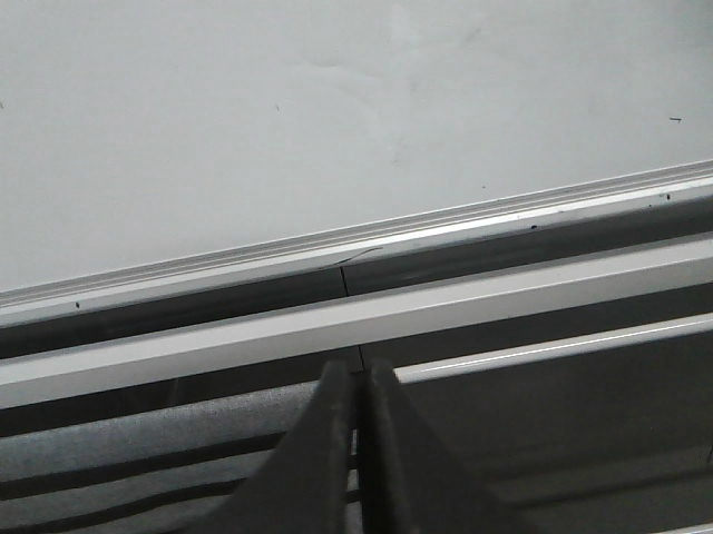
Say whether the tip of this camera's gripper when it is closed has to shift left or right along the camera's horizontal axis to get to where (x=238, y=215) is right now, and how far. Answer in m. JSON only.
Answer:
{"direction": "left", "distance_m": 0.053}

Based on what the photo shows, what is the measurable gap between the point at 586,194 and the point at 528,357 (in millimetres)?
114

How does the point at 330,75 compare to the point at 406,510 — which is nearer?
the point at 406,510

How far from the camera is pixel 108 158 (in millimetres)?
227

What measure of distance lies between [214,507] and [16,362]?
163 mm

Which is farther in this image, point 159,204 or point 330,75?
point 159,204

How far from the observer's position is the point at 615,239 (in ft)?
0.913

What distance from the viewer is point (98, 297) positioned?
262 mm

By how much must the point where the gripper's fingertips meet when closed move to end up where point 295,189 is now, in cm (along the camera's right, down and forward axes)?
(-2.7, -5.7, 12.5)

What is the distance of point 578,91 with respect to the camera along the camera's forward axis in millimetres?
227

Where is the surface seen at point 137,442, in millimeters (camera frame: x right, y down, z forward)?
(-131, 118, 331)

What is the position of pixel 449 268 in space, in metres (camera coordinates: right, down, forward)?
(0.047, 0.012, 0.282)

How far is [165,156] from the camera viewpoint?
0.228 metres

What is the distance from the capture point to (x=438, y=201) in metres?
0.252

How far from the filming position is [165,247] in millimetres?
254

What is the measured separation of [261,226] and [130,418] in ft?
0.515

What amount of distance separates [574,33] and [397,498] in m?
0.200

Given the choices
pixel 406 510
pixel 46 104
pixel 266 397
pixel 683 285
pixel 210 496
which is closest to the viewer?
pixel 406 510

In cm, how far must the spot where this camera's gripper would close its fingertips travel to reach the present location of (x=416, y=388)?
22.8

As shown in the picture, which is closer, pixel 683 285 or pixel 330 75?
pixel 330 75

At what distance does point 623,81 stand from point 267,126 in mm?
146

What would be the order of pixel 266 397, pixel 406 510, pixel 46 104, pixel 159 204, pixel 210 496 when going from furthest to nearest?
pixel 210 496 → pixel 266 397 → pixel 159 204 → pixel 46 104 → pixel 406 510

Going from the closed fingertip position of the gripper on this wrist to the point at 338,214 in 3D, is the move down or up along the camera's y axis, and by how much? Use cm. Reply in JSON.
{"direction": "up", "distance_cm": 4.7}

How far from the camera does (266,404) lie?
0.327 metres

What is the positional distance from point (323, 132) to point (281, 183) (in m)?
0.030

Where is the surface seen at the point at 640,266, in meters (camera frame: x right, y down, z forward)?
(0.143, 0.011, 0.280)

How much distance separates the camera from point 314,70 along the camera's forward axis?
0.213 m
